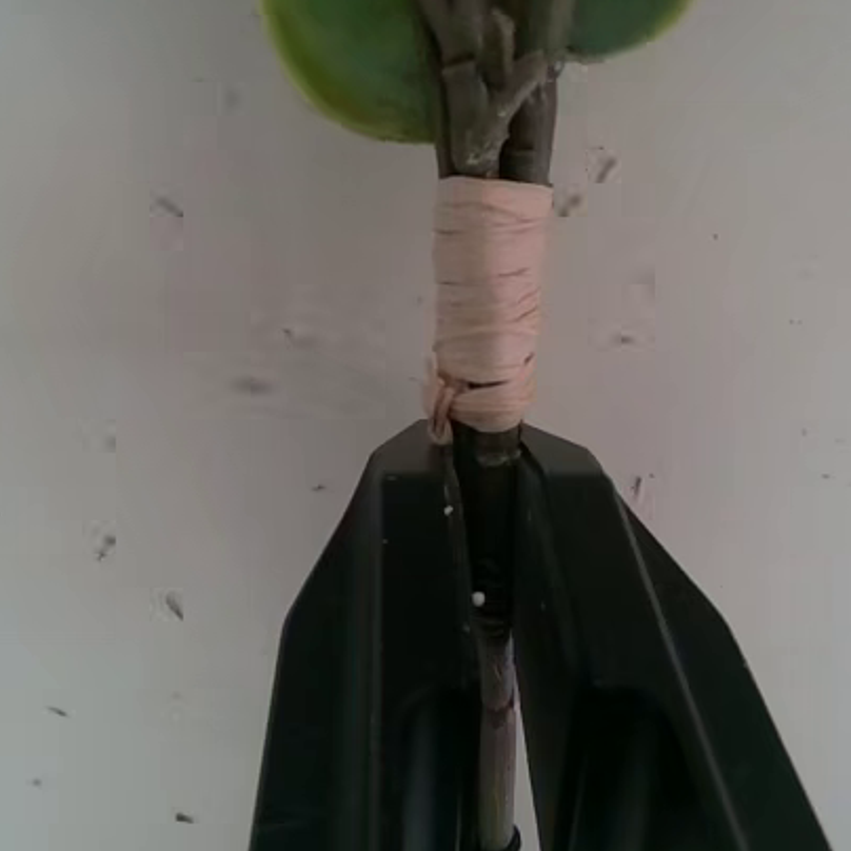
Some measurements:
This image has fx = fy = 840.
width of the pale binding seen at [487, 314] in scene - 1 cm
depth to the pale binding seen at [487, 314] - 8 cm
